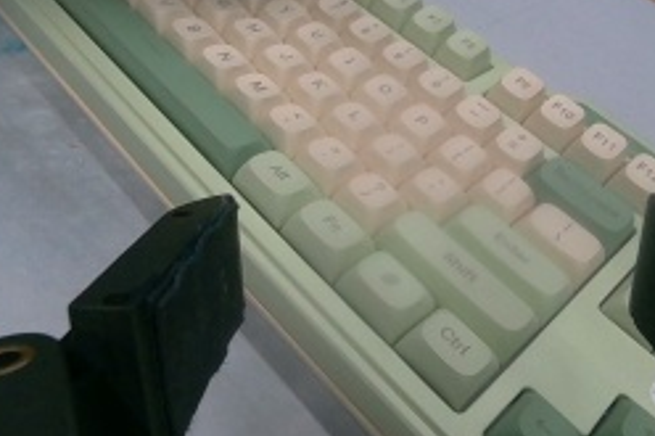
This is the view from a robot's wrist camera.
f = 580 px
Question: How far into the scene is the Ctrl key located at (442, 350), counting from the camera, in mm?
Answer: 144 millimeters

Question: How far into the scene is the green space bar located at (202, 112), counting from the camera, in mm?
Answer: 180 millimeters

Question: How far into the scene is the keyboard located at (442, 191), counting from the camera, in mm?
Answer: 179 millimeters

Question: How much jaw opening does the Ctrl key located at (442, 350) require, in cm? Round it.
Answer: 2 centimeters

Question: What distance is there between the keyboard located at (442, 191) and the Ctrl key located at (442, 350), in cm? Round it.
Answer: 5 centimeters

